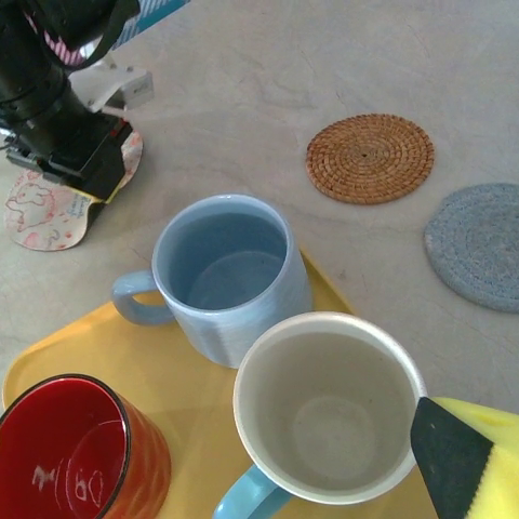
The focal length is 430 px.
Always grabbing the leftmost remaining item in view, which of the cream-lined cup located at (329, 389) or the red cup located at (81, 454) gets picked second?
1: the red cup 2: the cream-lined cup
2
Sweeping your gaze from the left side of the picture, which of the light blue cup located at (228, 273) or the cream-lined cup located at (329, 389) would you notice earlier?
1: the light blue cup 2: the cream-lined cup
1
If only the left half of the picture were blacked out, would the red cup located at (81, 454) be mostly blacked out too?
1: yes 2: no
1
